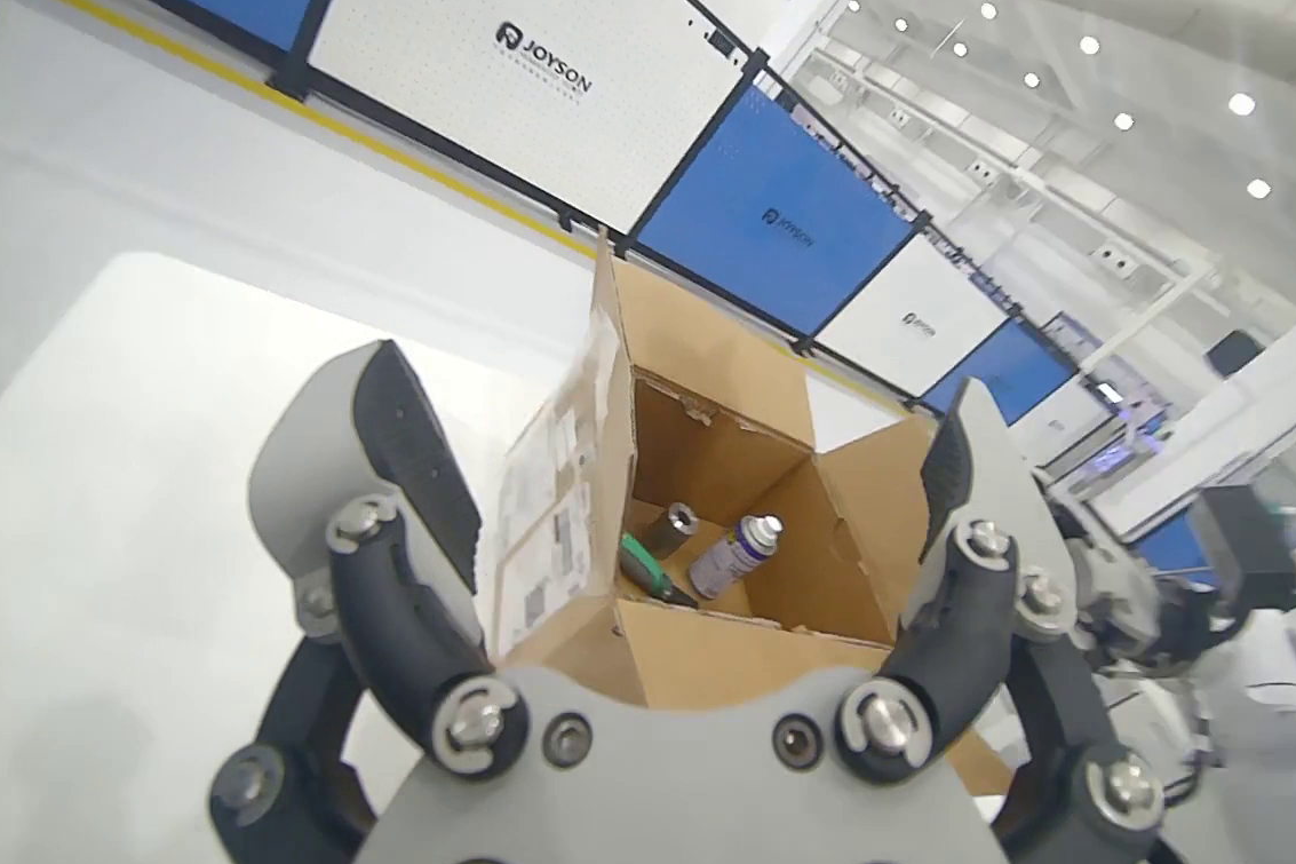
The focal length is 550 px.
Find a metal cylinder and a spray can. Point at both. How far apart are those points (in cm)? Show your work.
Metal cylinder: at (677, 521), depth ≈ 55.0 cm
Spray can: at (754, 538), depth ≈ 51.9 cm
Difference in the image plane ≈ 7.3 cm
Depth difference = 55.0 − 51.9 = 3.1 cm
Distance = √(difference in the image plane² + depth difference²) = √(7.3² + 3.1²) = 7.9 cm
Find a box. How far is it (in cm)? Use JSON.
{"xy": [677, 404], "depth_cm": 53.2}
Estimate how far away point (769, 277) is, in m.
3.209
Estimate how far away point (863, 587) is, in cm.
51.3
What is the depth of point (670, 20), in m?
2.206
